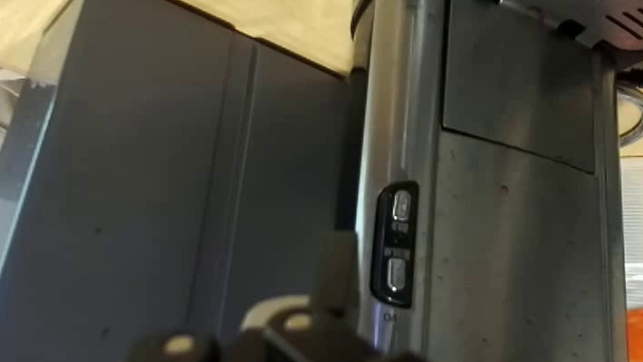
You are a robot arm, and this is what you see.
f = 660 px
whats closer to the camera the single-serve coffeemaker at (520, 216) or the spot at pixel (149, 33)
single-serve coffeemaker at (520, 216)
whats closer to the camera the spot at pixel (200, 85) or the spot at pixel (7, 356)
spot at pixel (7, 356)
whats closer to the camera the spot at pixel (267, 172) or the spot at pixel (533, 51)
spot at pixel (533, 51)
Where along the depth axis is the dark gray plastic bin at (171, 152), counting from the camera (m)? A rough figure will do.
0.39
From where this photo was taken, how far away is the spot at pixel (52, 284) (m)? A rough figure will do.
0.34
